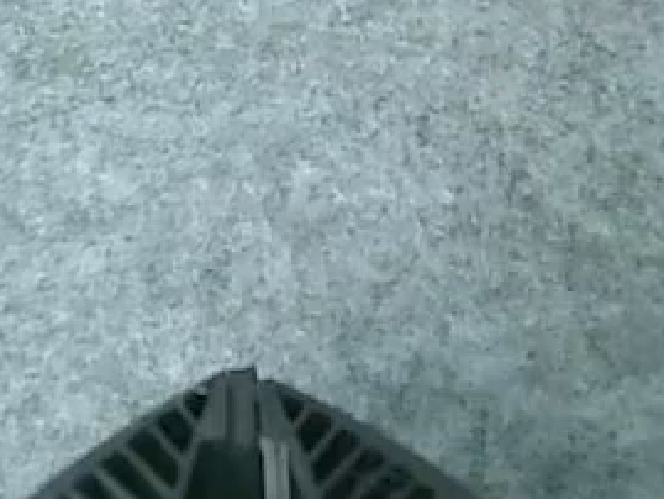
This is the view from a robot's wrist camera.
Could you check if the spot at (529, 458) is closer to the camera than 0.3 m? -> Yes.
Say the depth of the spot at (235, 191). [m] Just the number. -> 0.197
